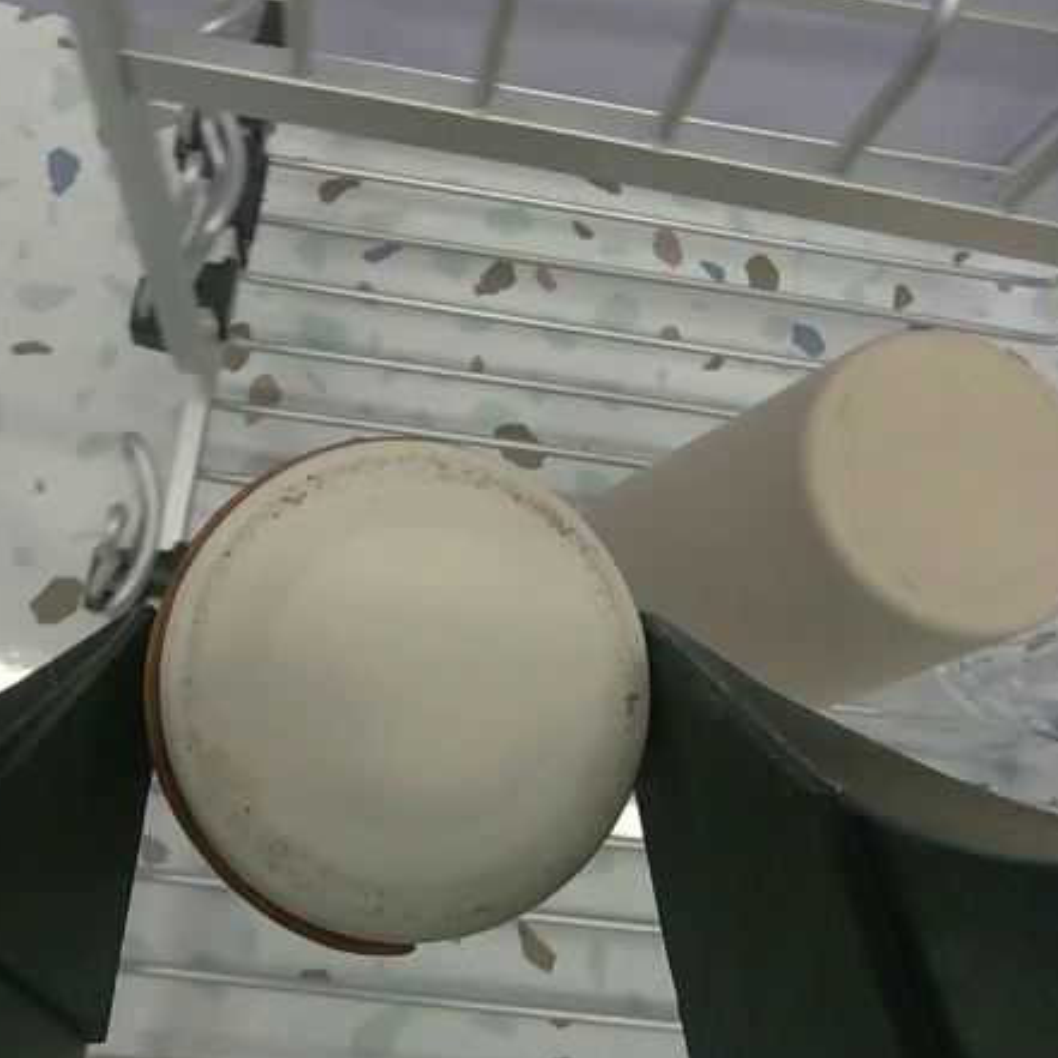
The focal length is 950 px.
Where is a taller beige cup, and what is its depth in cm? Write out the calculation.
Pixel: (864, 521)
Edges: (787, 387), (942, 660)
Apparent size = sqrt((942 - 787)**2 + (660 - 387)**2) = 314 px
True size ~ 6.0 cm
Depth = focal length * true size / apparent size = 950 * 6.0 / 314 = 18.2 cm
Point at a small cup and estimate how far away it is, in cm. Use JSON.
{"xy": [397, 689], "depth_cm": 11.7}
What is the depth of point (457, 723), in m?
0.117
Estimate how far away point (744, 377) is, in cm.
37.0
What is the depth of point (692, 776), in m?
0.110
